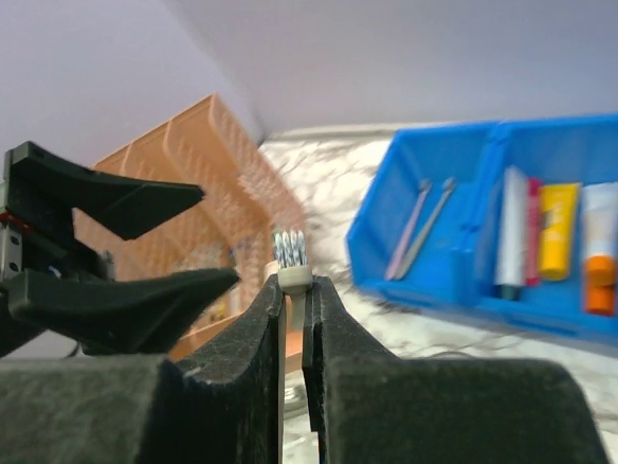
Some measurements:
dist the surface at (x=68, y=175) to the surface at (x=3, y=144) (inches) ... 21
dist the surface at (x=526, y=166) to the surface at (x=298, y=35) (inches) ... 18
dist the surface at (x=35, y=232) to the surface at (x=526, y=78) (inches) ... 25
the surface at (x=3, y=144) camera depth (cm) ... 67
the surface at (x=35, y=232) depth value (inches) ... 10
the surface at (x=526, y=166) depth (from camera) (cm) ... 54
